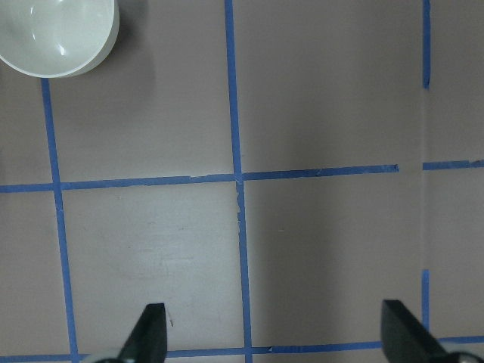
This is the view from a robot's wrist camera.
Q1. Is 80 centimeters more than the distance from the fingertips to the bowl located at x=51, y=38? True or false?
A1. true

